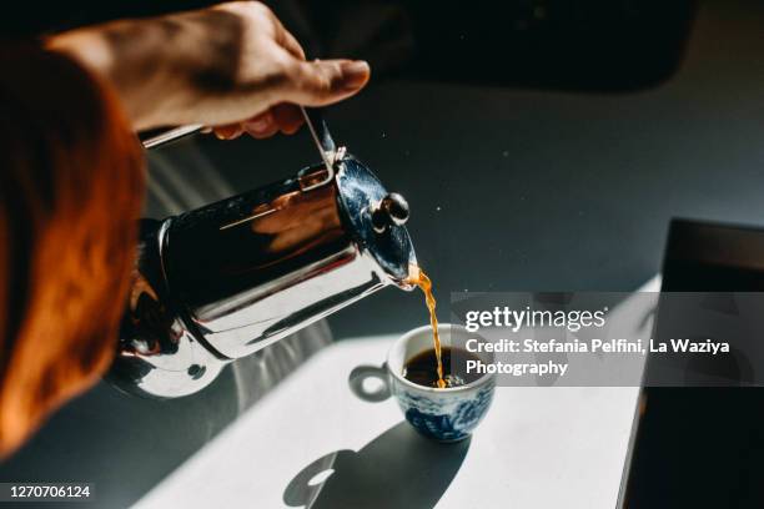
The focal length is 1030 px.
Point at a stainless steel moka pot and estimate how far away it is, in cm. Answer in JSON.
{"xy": [257, 270], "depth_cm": 53.1}
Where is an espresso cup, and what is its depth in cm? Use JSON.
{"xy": [423, 398], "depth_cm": 57.0}
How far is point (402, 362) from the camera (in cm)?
61.4
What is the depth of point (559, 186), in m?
0.840
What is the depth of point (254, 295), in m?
0.535
